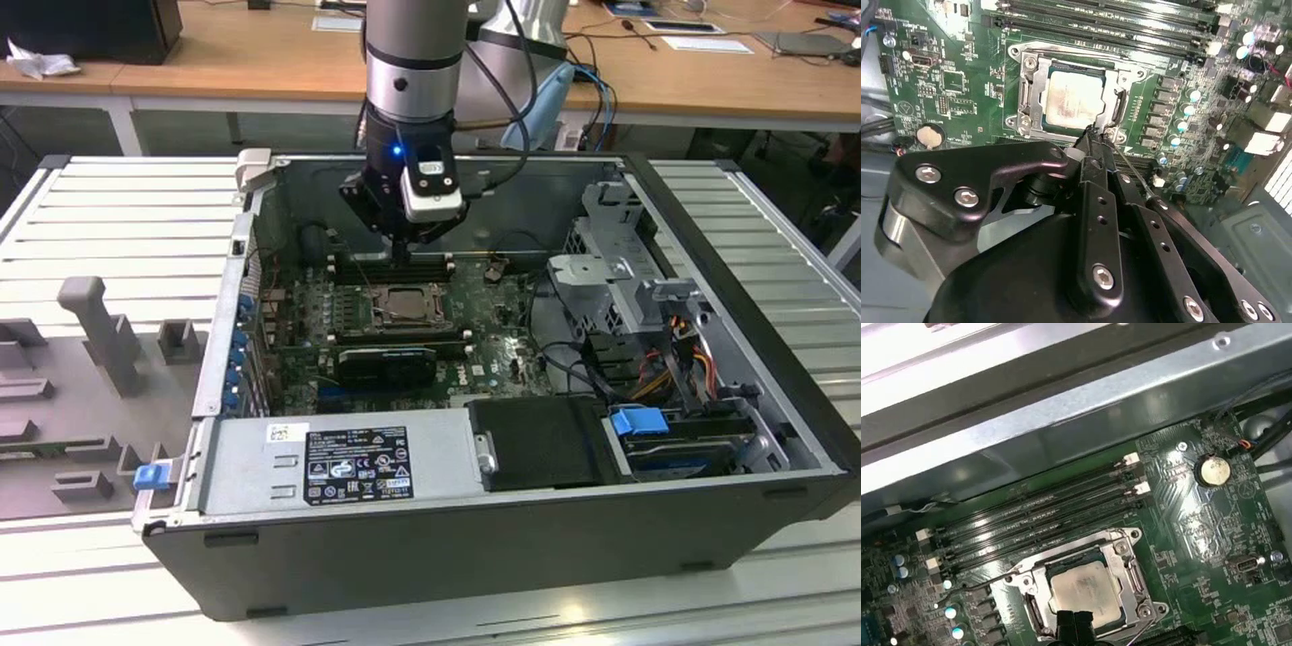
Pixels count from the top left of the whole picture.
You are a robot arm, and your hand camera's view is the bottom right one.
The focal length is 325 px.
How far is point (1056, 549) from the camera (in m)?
0.227
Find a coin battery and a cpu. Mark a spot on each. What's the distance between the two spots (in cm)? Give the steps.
Coin battery: pixel (1214, 471), depth ≈ 22.0 cm
Cpu: pixel (1080, 587), depth ≈ 21.9 cm
Offset across the image ≈ 12.2 cm
Depth offset = 22.0 − 21.9 = 0.1 cm
Distance = √(offset across the image² + depth offset²) = √(12.2² + 0.1²) = 12.2 cm
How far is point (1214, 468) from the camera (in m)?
0.220
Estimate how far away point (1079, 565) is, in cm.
22.2
